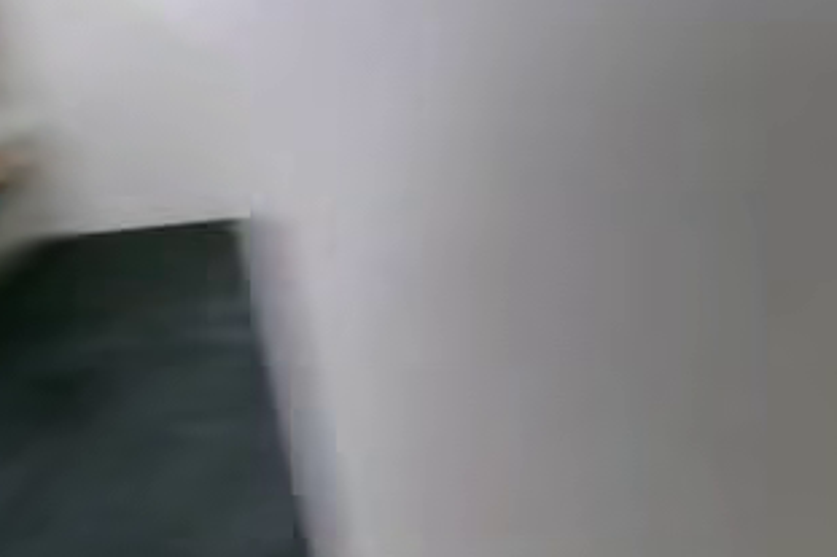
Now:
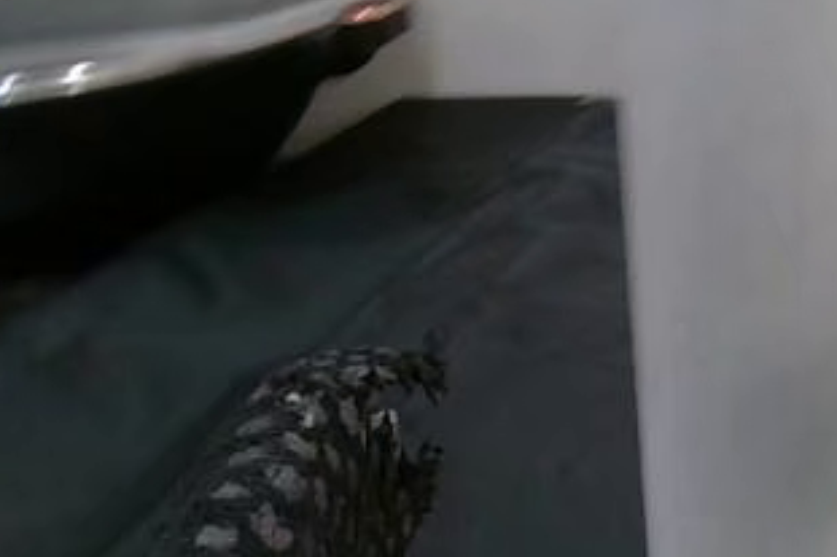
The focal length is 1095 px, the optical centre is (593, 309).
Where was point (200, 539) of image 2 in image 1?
on the gripper
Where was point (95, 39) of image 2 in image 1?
out of view
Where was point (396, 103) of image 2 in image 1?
[24, 254]
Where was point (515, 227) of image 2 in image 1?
[157, 433]
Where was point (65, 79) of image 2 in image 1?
out of view
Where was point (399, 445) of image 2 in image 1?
on the gripper
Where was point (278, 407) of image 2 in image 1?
on the gripper
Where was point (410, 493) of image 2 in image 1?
on the gripper
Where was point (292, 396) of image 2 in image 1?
on the gripper
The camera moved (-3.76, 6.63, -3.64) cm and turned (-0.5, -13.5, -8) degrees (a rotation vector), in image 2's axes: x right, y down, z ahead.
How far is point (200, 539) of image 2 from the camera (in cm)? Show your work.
Match in image 1: it moves with the camera, so can't triangulate
Depth ≈ 6.8 cm
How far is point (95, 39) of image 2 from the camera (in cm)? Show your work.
Match in image 1: out of view, so can't triangulate
Depth ≈ 49.9 cm
